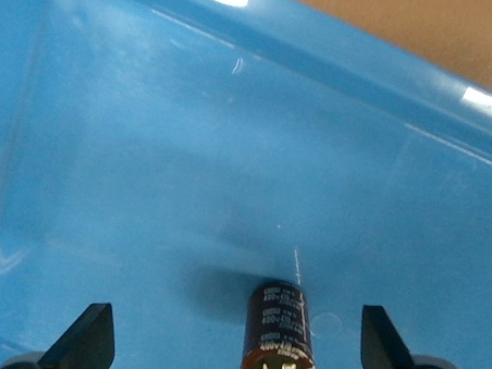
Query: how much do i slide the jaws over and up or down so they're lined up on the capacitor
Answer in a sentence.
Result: It needs 0.017 metres right and 0.006 metres down.
